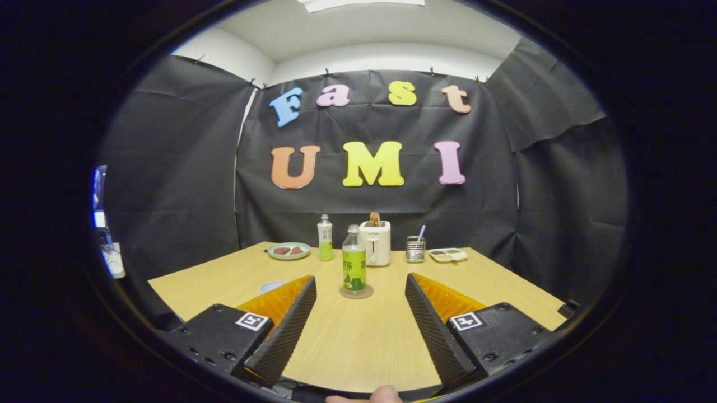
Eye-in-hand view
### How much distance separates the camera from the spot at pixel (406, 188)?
roughly 94 cm

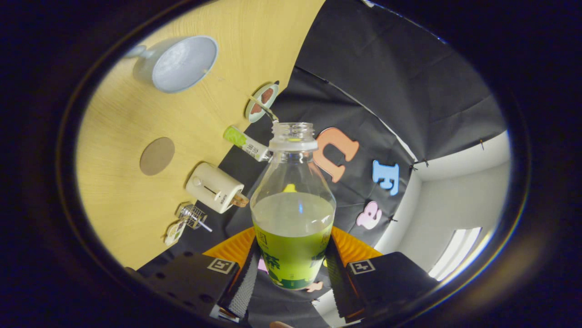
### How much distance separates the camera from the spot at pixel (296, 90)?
roughly 77 cm

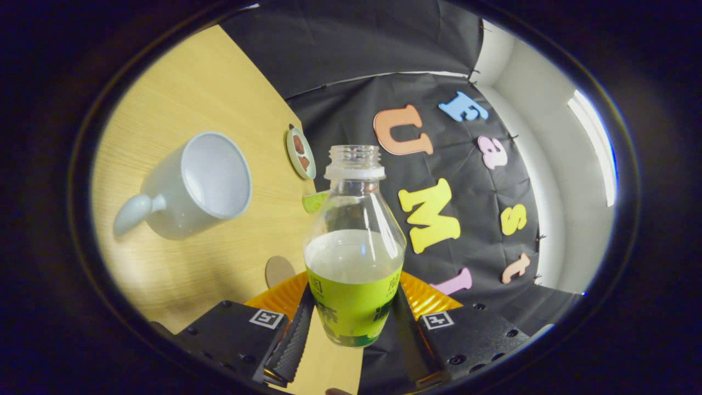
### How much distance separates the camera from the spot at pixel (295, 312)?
roughly 8 cm

